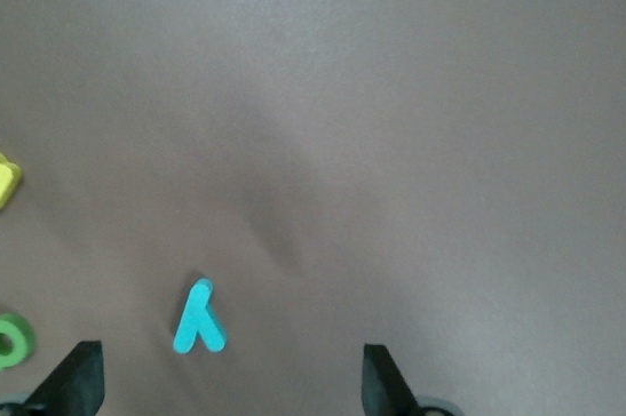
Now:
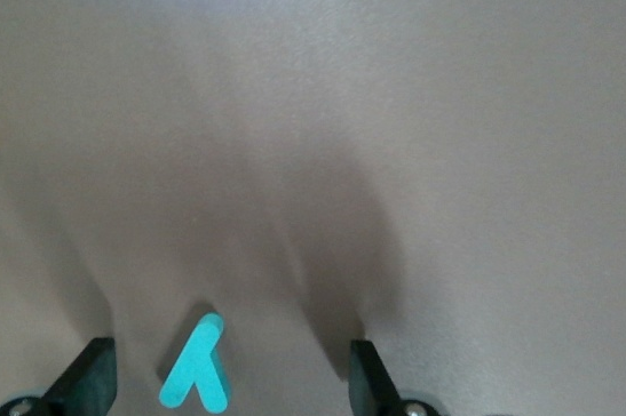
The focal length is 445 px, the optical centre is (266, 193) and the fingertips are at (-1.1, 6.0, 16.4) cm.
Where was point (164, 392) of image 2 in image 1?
[176, 342]
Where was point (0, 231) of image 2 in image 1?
[39, 244]
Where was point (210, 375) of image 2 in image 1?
[208, 323]
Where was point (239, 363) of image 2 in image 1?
[230, 311]
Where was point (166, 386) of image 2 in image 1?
[177, 337]
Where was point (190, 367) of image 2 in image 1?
[192, 320]
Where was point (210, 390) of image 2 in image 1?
[210, 335]
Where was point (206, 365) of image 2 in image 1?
[204, 316]
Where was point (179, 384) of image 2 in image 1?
[186, 334]
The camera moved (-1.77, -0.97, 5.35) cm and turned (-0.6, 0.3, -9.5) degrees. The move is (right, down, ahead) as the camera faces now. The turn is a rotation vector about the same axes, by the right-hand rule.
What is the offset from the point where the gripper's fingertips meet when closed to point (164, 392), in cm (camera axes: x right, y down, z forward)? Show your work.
Match in image 1: (176, 342)
Lens distortion: small
Without the rotation = (176, 342) rotated by (0.6, -0.3, 9.5) degrees = (151, 320)
Parallax in y = 320 - 392 = -72 px
Pixels from centre = 320 - 193 = 127 px
Depth = (focal length × move down - pixels from centre × move ahead) / parallax = (445 × (-0.97) - 127 × 5.35) / (-72) = (-431.65 - 679.45) / (-72) = -1111.1 / (-72) = 15.4 cm
Right of the camera = (x - centre x) × depth / focal length = (164 - 266) × 15.4 / 445 = -3.5 cm
Down from the camera = (y - centre y) × depth / focal length = (392 - 193) × 15.4 / 445 = 6.9 cm
Offset = (right, down, depth) - fingertips = (-3.5, 6.9, 15.4) - (-1.1, 6.0, 16.4) = (-2.4, 0.9, -1.0) cm
Between the fingers? maybe
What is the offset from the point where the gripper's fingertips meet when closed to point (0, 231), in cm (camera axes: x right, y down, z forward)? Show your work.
Match in image 1: (39, 244)
Lens distortion: small
Without the rotation = (39, 244) rotated by (0.6, -0.3, 9.5) degrees = (31, 201)
Parallax in x = 31 - 0 = 31 px
Pixels from centre = 31 - 266 = -235 px
Depth = (focal length × move right - pixels from centre × move ahead) / parallax = (445 × (-1.77) - (-235) × 5.35) / 31 = (-787.65 - (-1257.25)) / 31 = 469.6 / 31 = 15.1 cm
Right of the camera = (x - centre x) × depth / focal length = (0 - 266) × 15.1 / 445 = -9.0 cm
Down from the camera = (y - centre y) × depth / focal length = (231 - 193) × 15.1 / 445 = 1.3 cm
Offset = (right, down, depth) - fingertips = (-9.0, 1.3, 15.1) - (-1.1, 6.0, 16.4) = (-7.9, -4.7, -1.3) cm
Between the fingers? no
